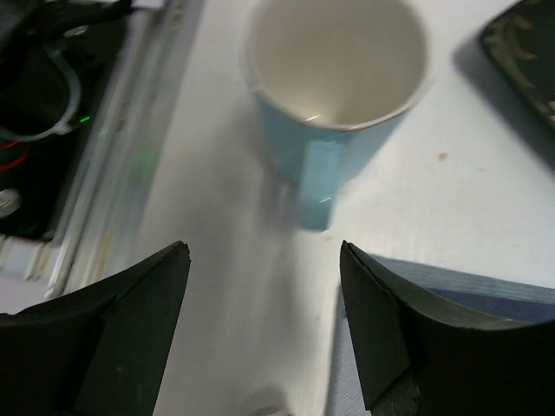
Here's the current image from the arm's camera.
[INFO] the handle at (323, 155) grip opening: 1.5 cm.
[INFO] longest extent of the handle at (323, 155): 3.8 cm.
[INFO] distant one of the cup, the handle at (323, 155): The cup.
